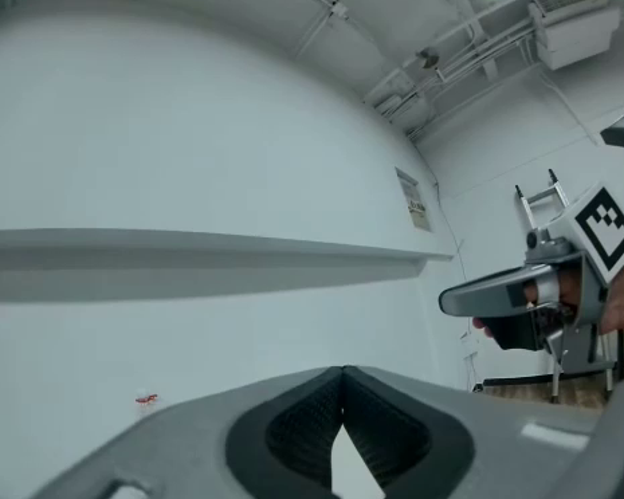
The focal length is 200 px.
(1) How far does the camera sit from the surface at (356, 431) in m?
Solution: 0.08 metres.
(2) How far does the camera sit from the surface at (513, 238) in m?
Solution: 1.37 metres.
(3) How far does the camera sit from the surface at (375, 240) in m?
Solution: 1.01 metres.
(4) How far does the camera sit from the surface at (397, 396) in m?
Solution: 0.07 metres.
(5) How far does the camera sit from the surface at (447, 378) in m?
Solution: 1.22 metres.
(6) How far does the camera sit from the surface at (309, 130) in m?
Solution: 1.04 metres.
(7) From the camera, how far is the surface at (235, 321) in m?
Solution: 0.68 metres.
